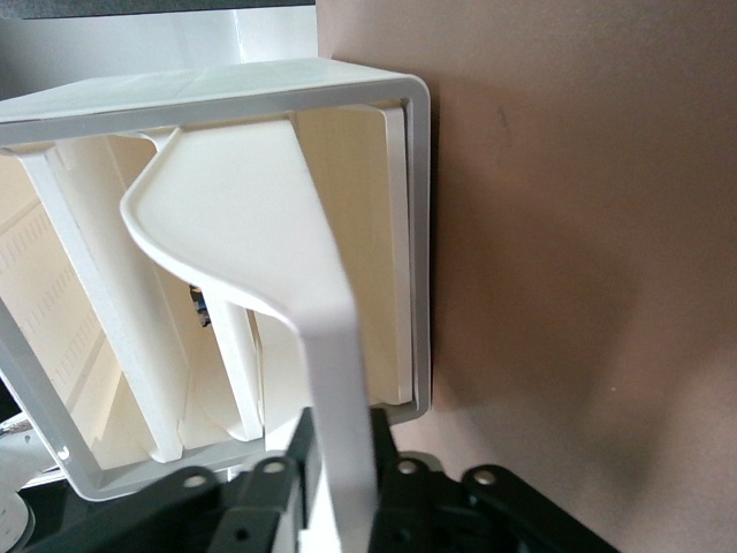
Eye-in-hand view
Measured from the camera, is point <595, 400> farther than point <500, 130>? Nope.
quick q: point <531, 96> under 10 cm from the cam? Nope.
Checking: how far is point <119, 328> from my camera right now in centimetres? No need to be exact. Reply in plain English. It's roughly 29 cm from the lens.
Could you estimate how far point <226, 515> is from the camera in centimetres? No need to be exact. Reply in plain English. Looks like 9 cm.
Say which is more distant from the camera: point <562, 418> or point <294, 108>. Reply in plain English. point <294, 108>
